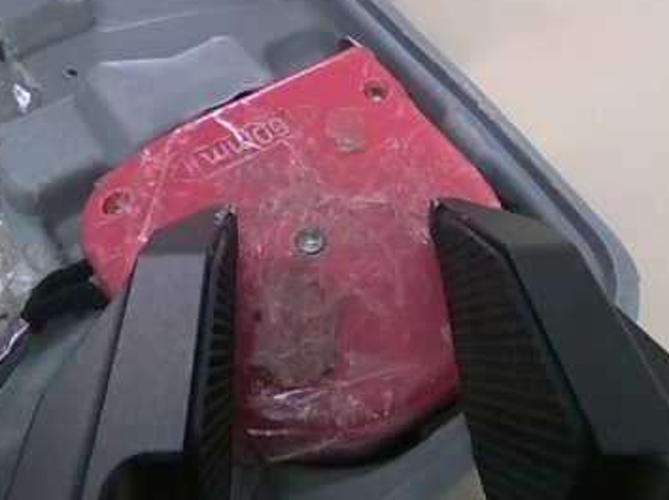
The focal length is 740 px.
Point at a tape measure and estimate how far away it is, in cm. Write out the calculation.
Pixel: (297, 155)
Opposite edges: (193, 121), (445, 400)
Span in pixels = √((445 − 193)² + (400 − 121)²) = 376 px
Real span ≈ 5.5 cm
Depth = focal length × real span / span in pixels = 740 × 5.5 / 376 = 10.8 cm
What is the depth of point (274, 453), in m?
0.091
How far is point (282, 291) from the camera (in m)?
0.102
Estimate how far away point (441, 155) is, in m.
0.114
